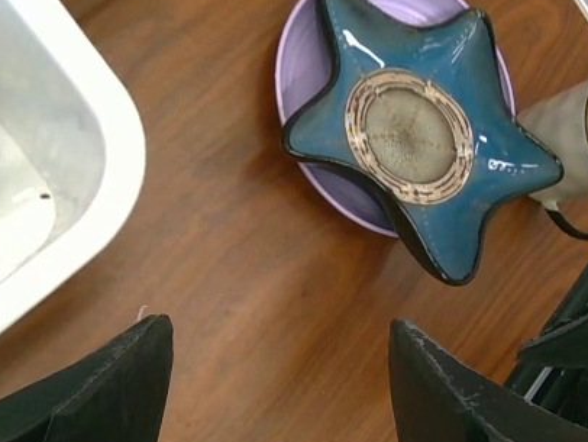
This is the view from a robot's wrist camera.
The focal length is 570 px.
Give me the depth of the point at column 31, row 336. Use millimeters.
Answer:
320 millimeters
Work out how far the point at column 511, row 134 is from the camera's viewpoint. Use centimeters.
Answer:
41.1 centimeters
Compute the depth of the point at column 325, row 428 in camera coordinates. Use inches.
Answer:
14.9 inches
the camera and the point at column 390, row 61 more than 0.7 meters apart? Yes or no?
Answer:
no
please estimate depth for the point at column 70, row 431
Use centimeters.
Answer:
8.4 centimeters
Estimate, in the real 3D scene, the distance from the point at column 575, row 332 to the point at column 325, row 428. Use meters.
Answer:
0.183 meters
